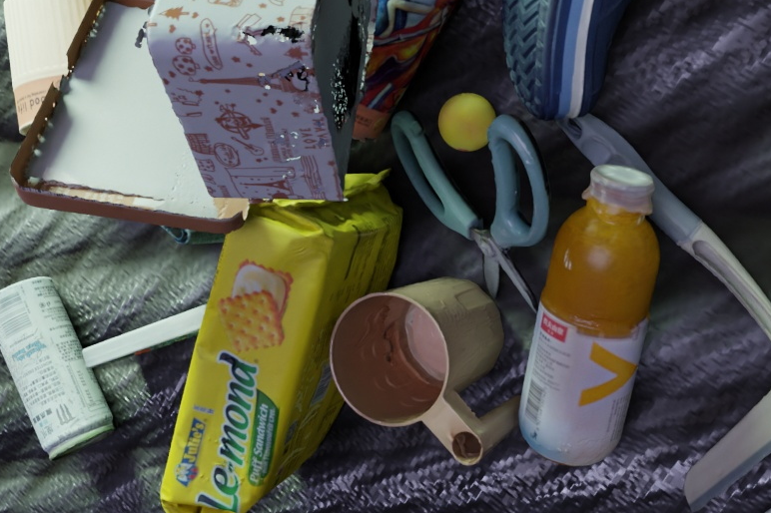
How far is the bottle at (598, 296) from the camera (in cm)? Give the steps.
Edges: (624, 167), (562, 463)
True size ~ 18.8 cm
Apparent size = sqrt((624 - 562)**2 + (463 - 167)**2) = 302 px
Focal length ~ 920 px
Distance = focal length * true size / apparent size = 920 * 18.8 / 302 = 57.3 cm
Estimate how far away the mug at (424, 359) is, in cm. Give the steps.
Edges: (342, 397), (519, 398)
True size ~ 11.7 cm
Apparent size = sqrt((519 - 342)**2 + (398 - 397)**2) = 177 px
Distance = focal length * true size / apparent size = 920 * 11.7 / 177 = 60.8 cm
